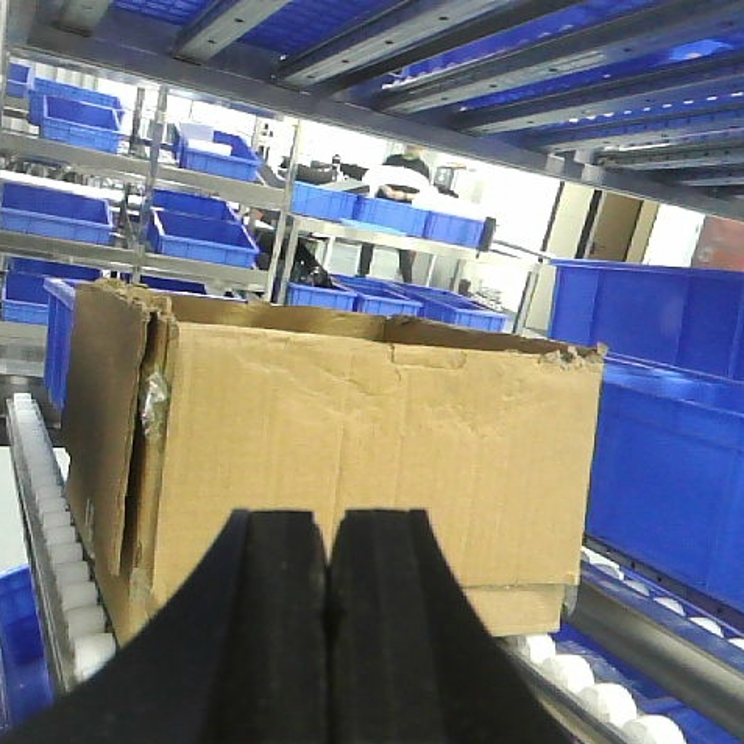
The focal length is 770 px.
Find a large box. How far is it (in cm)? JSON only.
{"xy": [364, 423], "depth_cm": 47.0}
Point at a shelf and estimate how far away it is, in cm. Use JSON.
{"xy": [730, 610], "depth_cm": 67.4}
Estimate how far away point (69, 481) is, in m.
0.66
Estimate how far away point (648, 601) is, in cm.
65.2
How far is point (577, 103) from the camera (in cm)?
93.1
